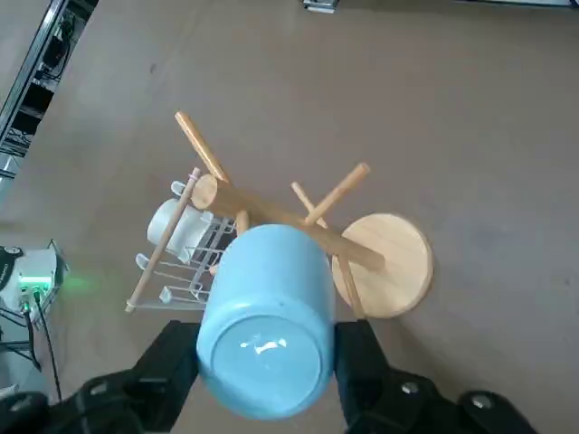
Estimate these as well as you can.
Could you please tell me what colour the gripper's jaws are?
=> The gripper's jaws are black.
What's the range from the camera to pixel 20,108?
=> 2.40 meters.
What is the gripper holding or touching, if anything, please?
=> A light blue cup
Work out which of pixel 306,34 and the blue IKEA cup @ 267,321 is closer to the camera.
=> The blue IKEA cup @ 267,321 is closer to the camera.
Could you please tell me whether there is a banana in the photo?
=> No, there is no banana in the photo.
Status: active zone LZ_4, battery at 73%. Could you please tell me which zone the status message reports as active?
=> The active zone is LZ_4.
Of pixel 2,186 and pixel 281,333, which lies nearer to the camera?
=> Pixel 281,333, it seems.
